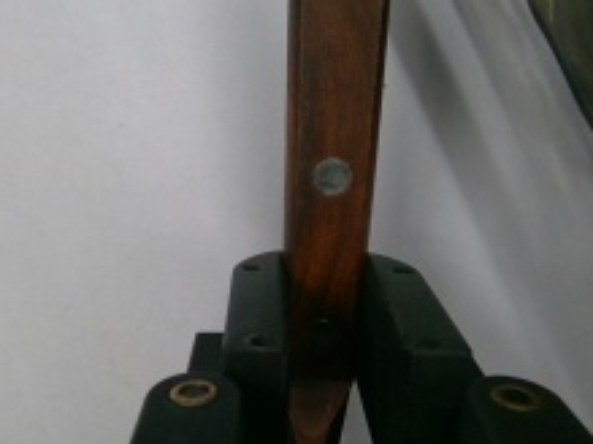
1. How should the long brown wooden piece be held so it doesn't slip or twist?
Firmly, by its two long sides
2. Between the spot located at x=339, y=106 and the spot at x=180, y=87, which is at greater depth?
the spot at x=180, y=87
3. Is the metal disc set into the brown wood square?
No, it's round.
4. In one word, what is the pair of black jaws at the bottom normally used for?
Gripping
5. Can you measure the spot at x=96, y=209 to the spot located at x=339, y=106? I need it in inches. A rough figure will do.
3 inches
